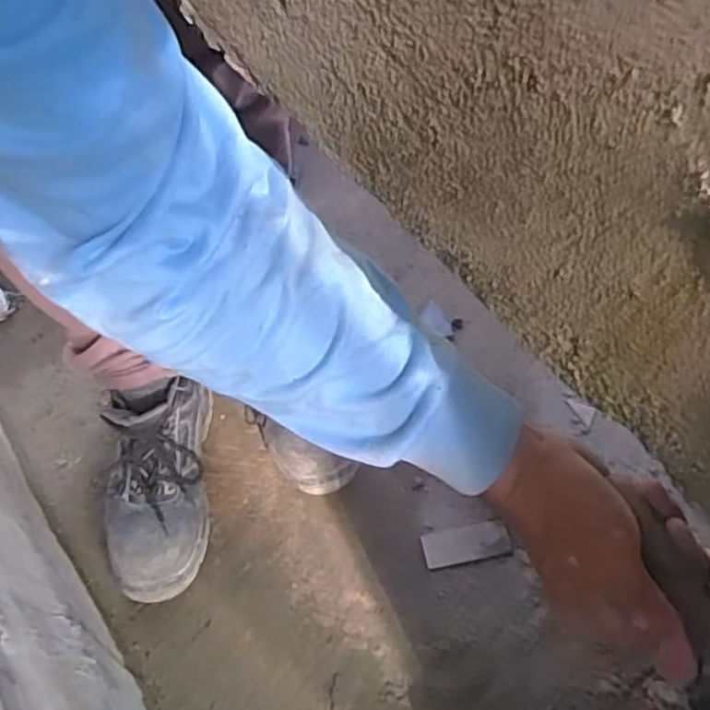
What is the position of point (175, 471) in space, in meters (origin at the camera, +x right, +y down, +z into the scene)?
(-0.207, 0.135, 0.763)

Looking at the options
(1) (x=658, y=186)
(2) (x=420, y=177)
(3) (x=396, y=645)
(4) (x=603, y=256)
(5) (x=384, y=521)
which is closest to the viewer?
(1) (x=658, y=186)

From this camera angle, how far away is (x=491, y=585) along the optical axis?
0.75 metres

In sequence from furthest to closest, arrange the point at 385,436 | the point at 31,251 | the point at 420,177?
the point at 385,436 → the point at 31,251 → the point at 420,177

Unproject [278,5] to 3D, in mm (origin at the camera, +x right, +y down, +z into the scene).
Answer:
(-26, -118, 224)

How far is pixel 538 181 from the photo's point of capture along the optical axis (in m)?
0.17

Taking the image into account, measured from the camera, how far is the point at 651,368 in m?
0.17

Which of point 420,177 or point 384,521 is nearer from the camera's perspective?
point 420,177

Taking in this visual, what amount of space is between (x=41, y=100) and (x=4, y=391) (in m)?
0.85

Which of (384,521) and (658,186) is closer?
(658,186)

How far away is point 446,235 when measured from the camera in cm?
21.3

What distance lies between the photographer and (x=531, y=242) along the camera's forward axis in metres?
0.18

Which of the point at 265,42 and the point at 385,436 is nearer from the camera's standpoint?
the point at 265,42

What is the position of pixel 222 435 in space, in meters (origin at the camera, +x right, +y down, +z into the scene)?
(-0.179, 0.109, 0.896)

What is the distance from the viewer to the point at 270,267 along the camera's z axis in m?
0.30

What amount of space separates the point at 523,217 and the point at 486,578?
65.2 cm

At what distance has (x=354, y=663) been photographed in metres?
0.71

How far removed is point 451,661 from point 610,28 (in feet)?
2.30

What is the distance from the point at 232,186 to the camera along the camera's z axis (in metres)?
0.30

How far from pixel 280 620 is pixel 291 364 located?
52.7 cm

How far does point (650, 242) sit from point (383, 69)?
0.311 ft

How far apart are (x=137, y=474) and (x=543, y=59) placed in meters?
0.71

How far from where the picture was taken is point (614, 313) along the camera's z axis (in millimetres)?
169
